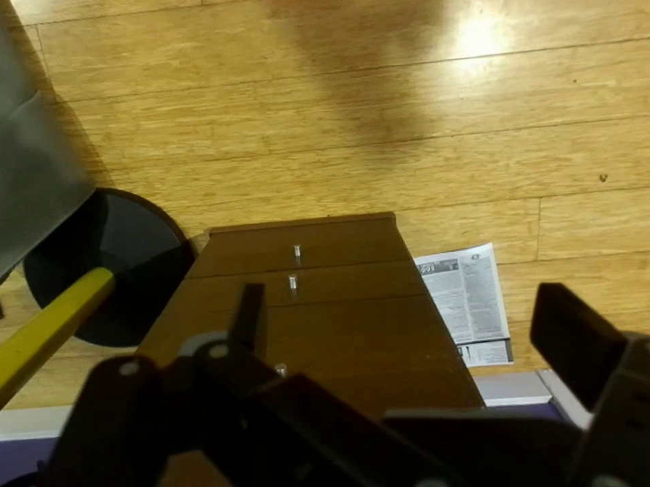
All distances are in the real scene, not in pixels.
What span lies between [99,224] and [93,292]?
0.142 meters

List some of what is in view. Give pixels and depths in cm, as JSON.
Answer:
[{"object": "printed paper", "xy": [464, 297], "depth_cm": 105.9}, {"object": "grey folded sheet", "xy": [2, 189], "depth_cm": 82.4}, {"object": "wooden floor", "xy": [474, 135], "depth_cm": 96.0}]

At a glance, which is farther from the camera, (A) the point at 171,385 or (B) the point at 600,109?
(B) the point at 600,109

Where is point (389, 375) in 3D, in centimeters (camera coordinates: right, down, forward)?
(6.2, 12.7, 48.1)

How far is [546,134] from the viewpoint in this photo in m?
0.963

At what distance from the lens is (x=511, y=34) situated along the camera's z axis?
2.964 feet

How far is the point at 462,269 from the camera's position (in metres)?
1.040

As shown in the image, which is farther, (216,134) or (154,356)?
(216,134)

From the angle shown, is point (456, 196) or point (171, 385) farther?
point (456, 196)

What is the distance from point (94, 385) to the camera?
9.8cm

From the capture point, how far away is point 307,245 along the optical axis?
856mm

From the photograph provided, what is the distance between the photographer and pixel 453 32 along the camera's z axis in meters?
0.899

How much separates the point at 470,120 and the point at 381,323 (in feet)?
1.761

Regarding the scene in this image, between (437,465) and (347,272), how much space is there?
0.656 metres

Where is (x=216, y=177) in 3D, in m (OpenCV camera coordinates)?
(-0.216, -0.131, 0.974)

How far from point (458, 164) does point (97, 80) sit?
2.303 ft

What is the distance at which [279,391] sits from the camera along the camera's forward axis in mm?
93

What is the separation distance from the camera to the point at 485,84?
93.0 centimetres
